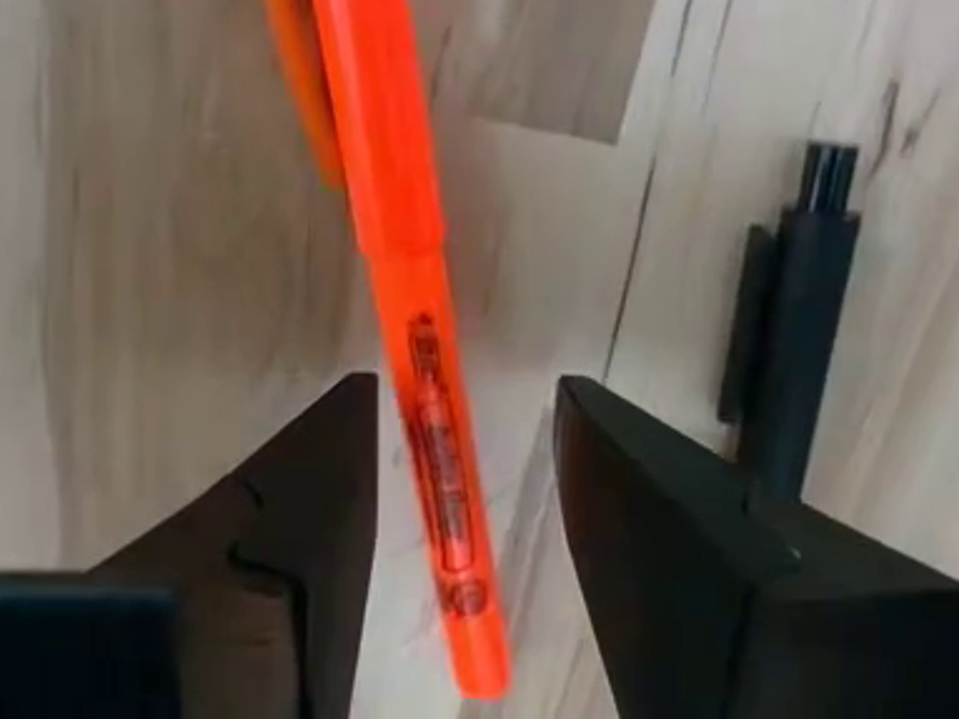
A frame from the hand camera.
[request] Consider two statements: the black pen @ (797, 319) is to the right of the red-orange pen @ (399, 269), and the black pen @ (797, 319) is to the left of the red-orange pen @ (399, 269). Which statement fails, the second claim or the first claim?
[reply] the second claim
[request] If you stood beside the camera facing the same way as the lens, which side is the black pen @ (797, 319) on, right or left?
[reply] right
